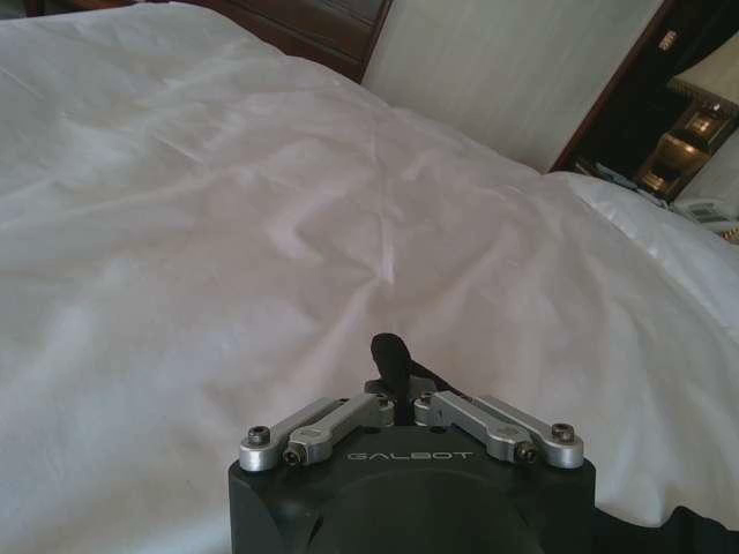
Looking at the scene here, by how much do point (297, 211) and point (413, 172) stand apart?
316 millimetres

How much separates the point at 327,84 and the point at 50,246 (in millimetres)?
777

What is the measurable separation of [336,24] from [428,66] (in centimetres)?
79.6

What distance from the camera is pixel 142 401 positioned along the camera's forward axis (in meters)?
0.23

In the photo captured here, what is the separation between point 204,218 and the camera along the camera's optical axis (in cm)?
38.8

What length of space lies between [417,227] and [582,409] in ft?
0.89

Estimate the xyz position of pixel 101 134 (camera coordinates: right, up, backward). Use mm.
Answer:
(-259, 142, -432)

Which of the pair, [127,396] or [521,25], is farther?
[521,25]

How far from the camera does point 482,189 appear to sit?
0.81 m

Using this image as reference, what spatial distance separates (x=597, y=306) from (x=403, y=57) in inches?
107.22

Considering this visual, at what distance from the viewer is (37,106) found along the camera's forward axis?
41.9 centimetres

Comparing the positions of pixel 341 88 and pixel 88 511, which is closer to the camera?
pixel 88 511

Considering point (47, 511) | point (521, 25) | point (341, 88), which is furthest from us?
point (521, 25)

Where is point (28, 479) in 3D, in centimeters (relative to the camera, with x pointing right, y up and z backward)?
(-14.1, -8.1, -18.5)

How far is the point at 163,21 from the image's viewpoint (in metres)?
0.80

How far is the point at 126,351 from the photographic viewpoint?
0.819ft

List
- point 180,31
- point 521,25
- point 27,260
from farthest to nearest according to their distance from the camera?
point 521,25 > point 180,31 > point 27,260

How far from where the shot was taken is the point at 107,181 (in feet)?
1.23

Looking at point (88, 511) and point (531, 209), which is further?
point (531, 209)

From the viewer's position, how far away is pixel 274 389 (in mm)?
276

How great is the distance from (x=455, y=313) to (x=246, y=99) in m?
0.48

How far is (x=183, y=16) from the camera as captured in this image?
882 mm

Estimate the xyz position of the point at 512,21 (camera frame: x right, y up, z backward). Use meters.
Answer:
(0.869, 1.624, -2.808)
